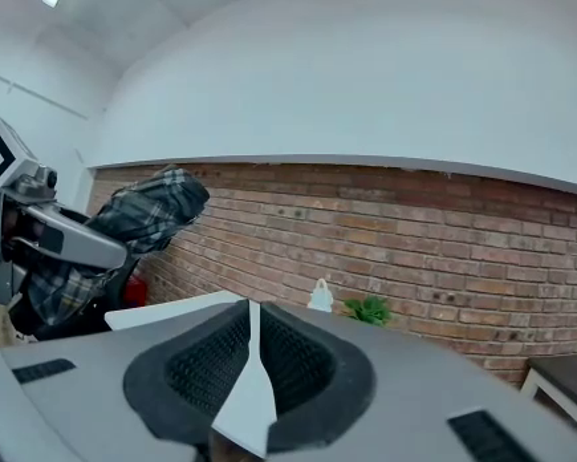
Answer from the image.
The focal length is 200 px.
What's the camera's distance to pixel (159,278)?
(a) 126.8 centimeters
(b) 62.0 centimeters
(a) 126.8 centimeters
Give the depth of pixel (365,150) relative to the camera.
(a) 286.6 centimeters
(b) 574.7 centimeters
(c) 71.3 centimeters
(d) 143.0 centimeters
(c) 71.3 centimeters
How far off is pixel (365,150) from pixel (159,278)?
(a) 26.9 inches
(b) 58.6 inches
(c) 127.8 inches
(b) 58.6 inches
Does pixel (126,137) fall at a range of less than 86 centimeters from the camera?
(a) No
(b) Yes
(a) No
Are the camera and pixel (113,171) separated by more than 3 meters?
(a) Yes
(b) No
(b) No
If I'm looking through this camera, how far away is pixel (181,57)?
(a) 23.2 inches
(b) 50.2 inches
(b) 50.2 inches
